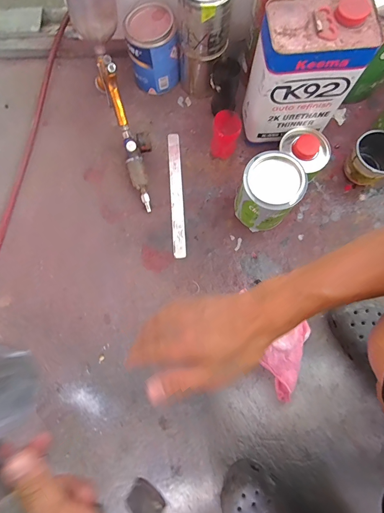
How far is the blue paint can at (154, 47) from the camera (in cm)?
67.2
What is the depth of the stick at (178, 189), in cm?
66.7
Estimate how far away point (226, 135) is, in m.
0.617
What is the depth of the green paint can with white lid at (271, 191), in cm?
58.8
